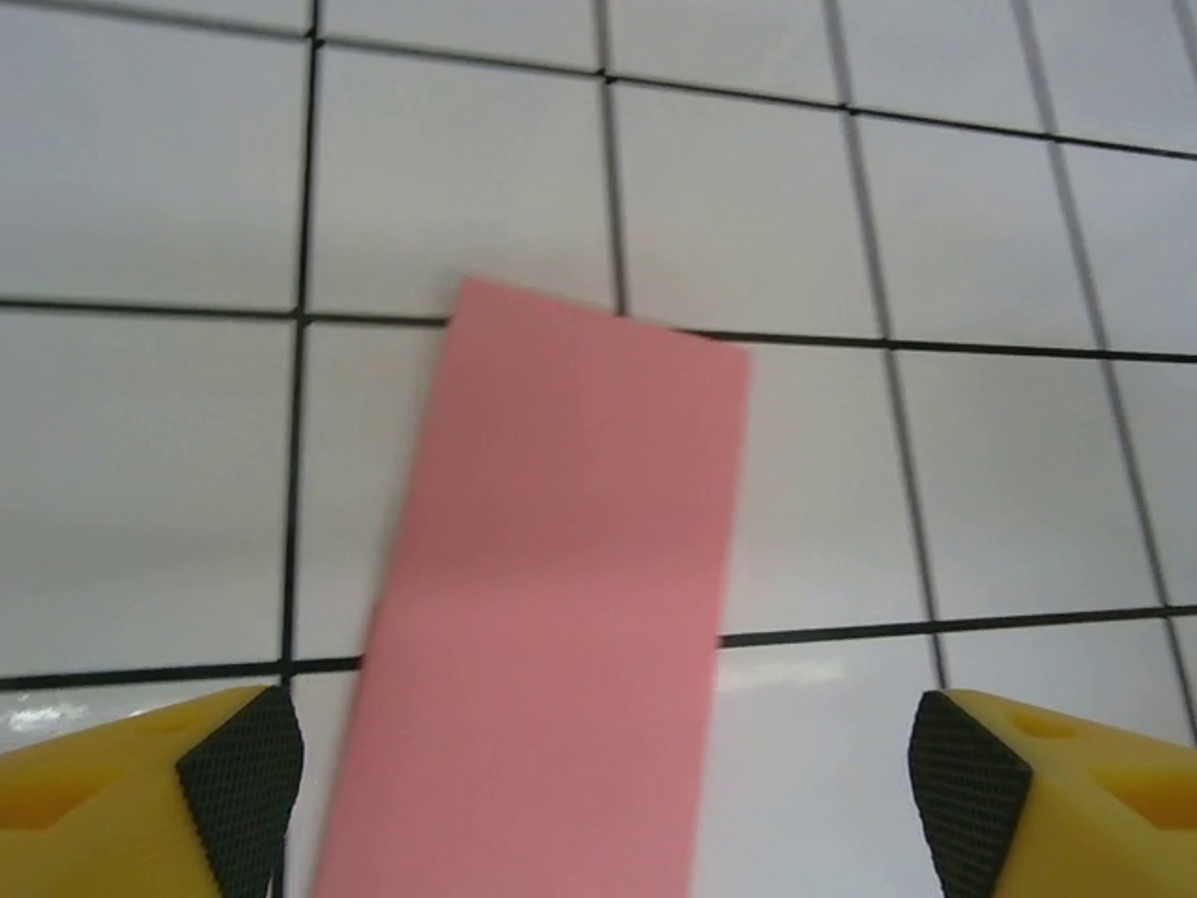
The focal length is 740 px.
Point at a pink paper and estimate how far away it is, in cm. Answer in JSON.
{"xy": [520, 762], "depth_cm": 20.2}
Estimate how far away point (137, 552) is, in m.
0.192
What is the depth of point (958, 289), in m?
0.282
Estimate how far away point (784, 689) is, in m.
0.225
